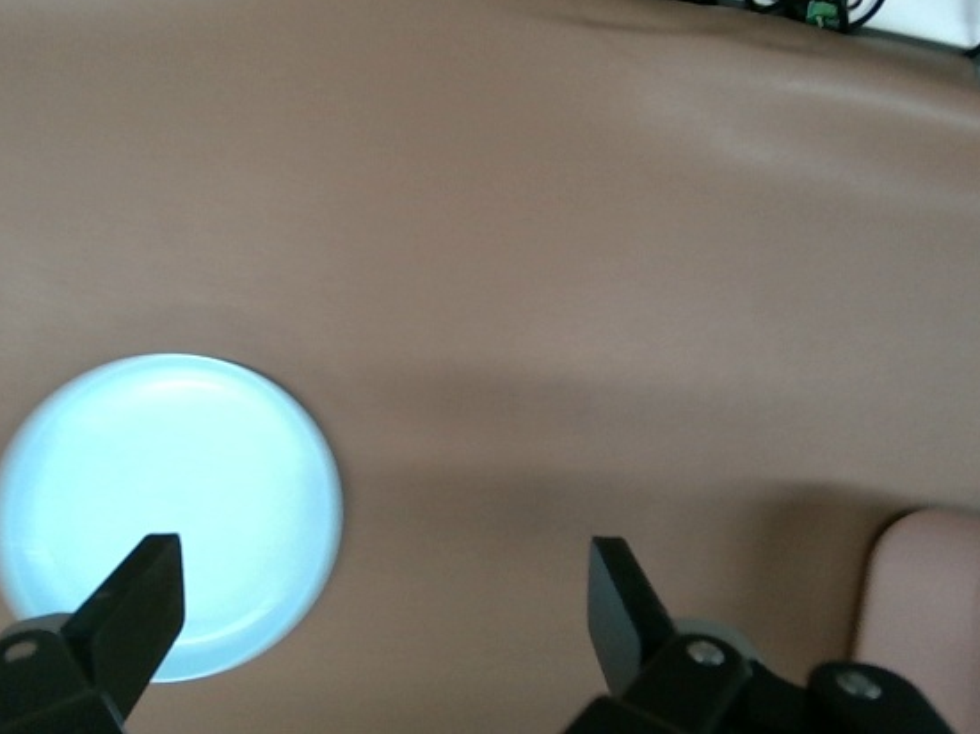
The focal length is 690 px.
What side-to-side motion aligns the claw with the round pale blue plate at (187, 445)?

Around 13.2 centimetres left.

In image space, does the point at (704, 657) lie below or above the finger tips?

In the picture, the point at (704, 657) is below the finger tips.

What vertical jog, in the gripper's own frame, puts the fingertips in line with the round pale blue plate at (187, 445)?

Move 3.5 centimetres down.

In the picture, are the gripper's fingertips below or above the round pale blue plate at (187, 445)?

The gripper's fingertips appear below the round pale blue plate at (187, 445) in the picture.

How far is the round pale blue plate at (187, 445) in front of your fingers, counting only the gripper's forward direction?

23.7 centimetres in the pointing direction.

